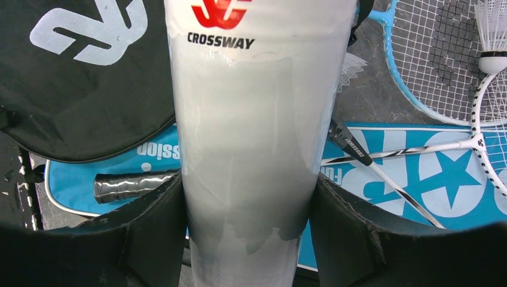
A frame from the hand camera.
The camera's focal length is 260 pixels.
To drag the black racket handle near 115,186 away from the shuttlecock near 490,60, should I pull it rightward in the picture?
No
Assuming x increases rightward, does the shuttlecock near 490,60 have a larger x-coordinate than the image's centre pixel?
Yes
Taking max over x of the image's centre point and the black cover near 86,104, which would be picked, the centre or the object?
The centre
Which image direction, left or right, takes a centred tool away from the blue cover near 442,176?
Left
If you push the black racket handle near 115,186 sideways from its left side, as seen from the camera, does it move toward the gripper or away from the gripper?
Toward the gripper
